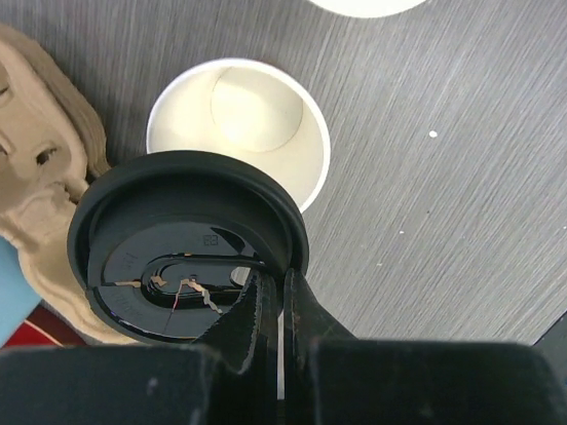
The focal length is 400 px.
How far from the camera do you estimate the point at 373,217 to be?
12.27 inches

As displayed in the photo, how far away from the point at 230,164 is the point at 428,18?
185 millimetres

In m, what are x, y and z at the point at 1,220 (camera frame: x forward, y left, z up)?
(0.248, 0.174, -0.005)

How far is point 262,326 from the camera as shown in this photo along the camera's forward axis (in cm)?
8.8

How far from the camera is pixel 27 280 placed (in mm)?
279

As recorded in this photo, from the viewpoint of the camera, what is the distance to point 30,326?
37.7cm

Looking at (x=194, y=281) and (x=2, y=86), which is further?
(x=2, y=86)

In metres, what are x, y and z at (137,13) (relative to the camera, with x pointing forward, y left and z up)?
(0.251, 0.090, 0.122)

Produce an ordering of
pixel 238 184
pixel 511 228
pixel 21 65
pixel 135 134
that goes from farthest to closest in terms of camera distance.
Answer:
pixel 511 228 > pixel 135 134 > pixel 21 65 > pixel 238 184

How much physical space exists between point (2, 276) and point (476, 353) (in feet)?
0.996

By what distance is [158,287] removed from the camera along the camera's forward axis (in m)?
0.145

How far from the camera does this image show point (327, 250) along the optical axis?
329mm

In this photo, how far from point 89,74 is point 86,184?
0.086 m

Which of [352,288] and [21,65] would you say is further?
[352,288]

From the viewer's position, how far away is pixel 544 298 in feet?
1.120

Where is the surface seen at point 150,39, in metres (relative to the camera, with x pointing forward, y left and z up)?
(0.258, 0.084, 0.109)

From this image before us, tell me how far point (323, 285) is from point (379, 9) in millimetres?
235

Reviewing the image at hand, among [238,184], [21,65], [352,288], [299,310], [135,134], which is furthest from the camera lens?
[352,288]

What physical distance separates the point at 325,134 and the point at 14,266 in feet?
0.751

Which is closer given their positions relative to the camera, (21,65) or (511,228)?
(21,65)

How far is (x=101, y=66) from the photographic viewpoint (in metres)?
0.268

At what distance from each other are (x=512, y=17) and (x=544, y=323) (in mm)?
264

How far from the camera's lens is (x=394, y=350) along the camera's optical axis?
0.034m
